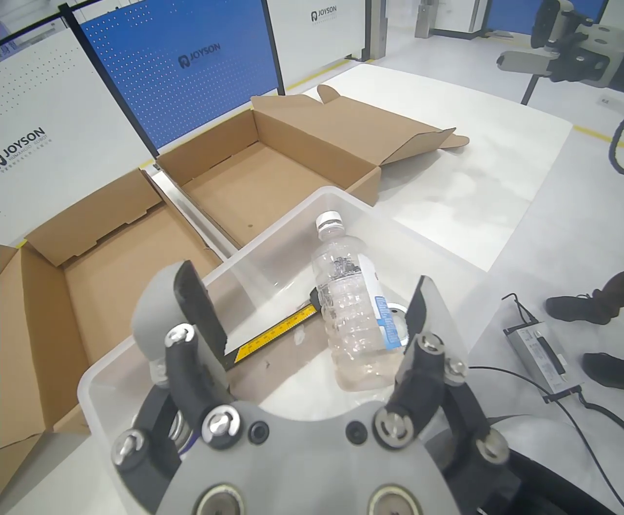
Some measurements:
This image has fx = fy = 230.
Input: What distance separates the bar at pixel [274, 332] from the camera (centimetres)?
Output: Maybe 26.8 centimetres.
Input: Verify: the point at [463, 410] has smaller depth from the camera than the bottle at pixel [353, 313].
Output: Yes.
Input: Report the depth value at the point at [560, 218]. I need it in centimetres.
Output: About 115.2 centimetres.
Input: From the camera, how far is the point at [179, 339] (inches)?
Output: Somewhere near 3.3 inches.
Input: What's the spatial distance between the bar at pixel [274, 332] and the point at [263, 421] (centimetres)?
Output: roughly 21.2 centimetres
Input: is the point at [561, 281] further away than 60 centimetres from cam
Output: Yes.
